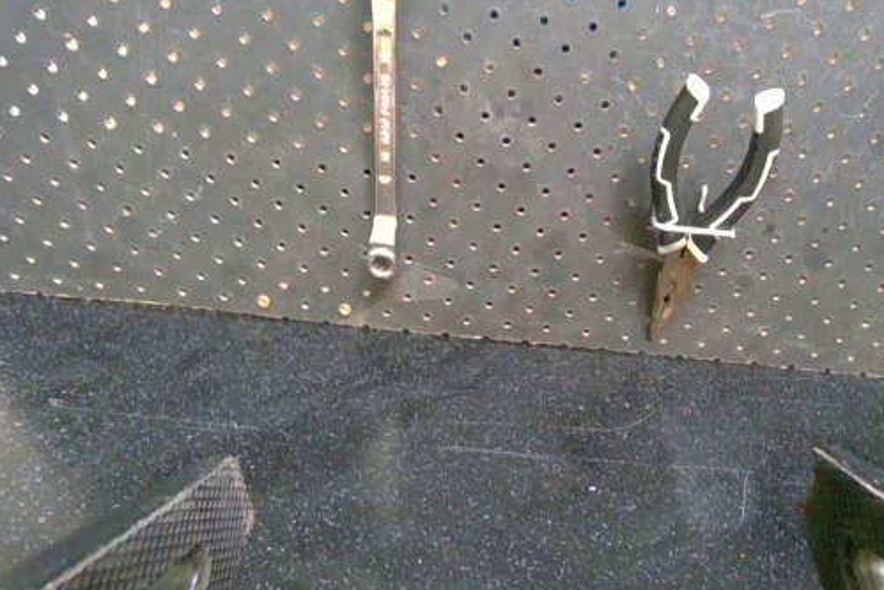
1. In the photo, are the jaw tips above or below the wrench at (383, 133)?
In the photo, the jaw tips are below the wrench at (383, 133).
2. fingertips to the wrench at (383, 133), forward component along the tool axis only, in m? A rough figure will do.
Projected onto the approach axis, the distance from the fingertips to the wrench at (383, 133) comes to 0.24 metres.
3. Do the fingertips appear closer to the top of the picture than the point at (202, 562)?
Yes.
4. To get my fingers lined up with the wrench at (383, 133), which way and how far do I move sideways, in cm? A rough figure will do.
I need to move sideways to line up with the wrench at (383, 133), and the move is 9 centimetres to the left.
